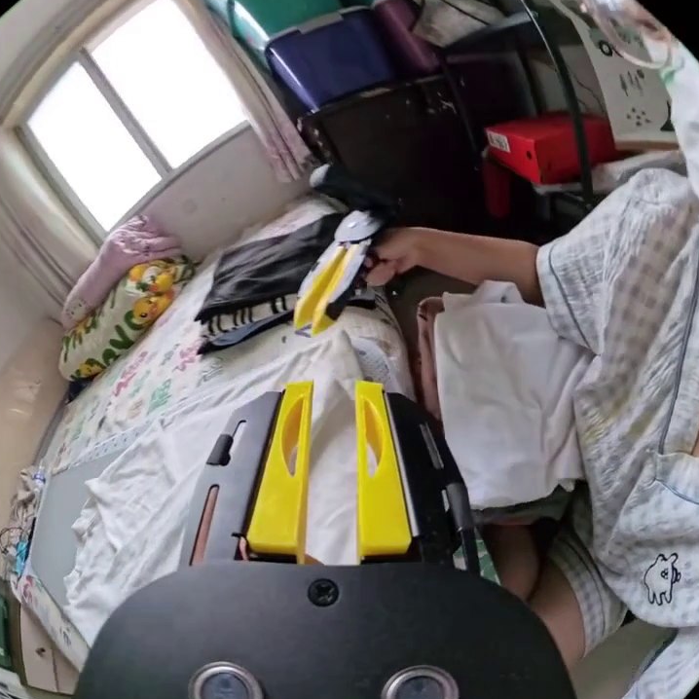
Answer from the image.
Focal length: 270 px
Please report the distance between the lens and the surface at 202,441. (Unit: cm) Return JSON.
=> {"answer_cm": 40.5}
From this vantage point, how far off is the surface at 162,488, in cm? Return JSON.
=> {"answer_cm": 35.6}
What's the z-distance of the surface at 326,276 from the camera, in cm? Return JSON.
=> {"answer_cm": 32.3}
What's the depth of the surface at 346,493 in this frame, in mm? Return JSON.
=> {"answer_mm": 267}
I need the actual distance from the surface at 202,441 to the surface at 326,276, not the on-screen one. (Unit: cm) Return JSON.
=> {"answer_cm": 33.7}
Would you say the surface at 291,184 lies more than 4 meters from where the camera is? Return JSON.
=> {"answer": false}
